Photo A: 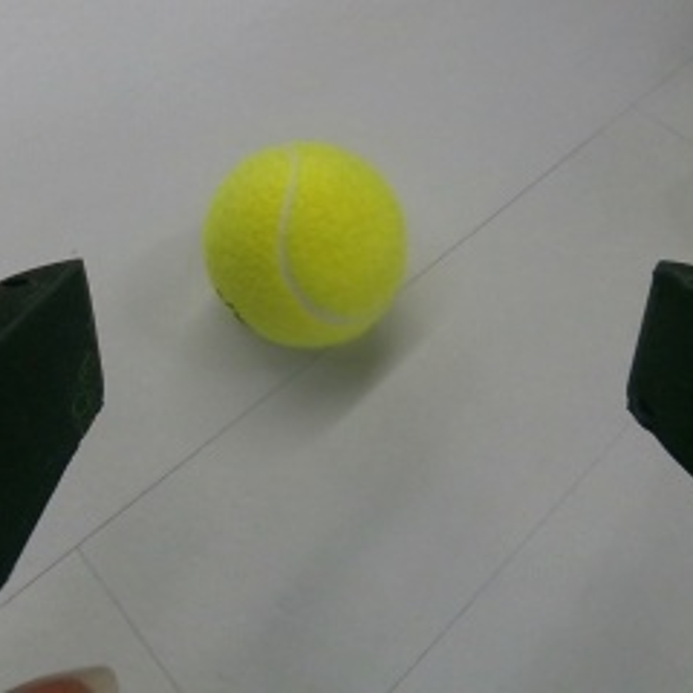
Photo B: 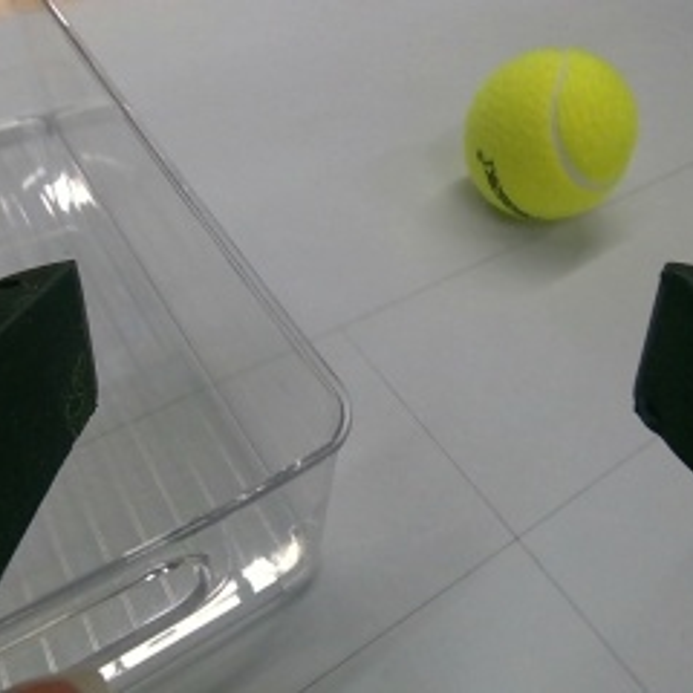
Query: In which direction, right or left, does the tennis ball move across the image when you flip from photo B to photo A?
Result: Left.
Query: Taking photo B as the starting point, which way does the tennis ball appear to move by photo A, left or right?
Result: Left.
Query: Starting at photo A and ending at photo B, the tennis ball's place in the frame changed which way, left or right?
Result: Right.
